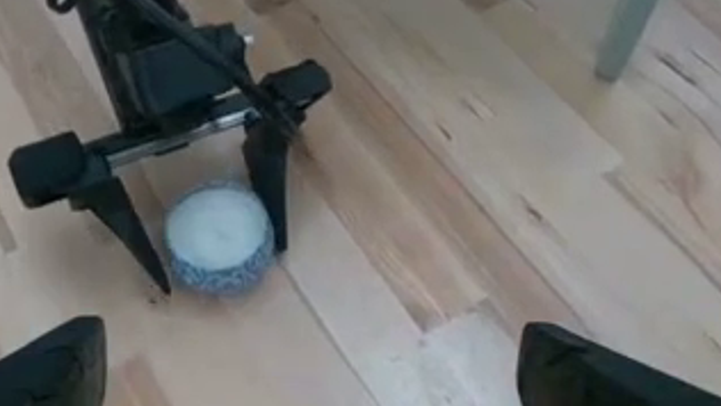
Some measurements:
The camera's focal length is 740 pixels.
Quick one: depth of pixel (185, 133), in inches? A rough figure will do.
It's about 16 inches away.
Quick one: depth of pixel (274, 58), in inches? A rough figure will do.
It's about 21 inches away.
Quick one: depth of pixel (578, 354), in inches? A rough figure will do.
It's about 4 inches away.
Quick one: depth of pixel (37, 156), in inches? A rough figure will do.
It's about 14 inches away.
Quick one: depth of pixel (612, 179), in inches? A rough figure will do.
It's about 19 inches away.
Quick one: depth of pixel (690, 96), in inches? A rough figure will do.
It's about 21 inches away.
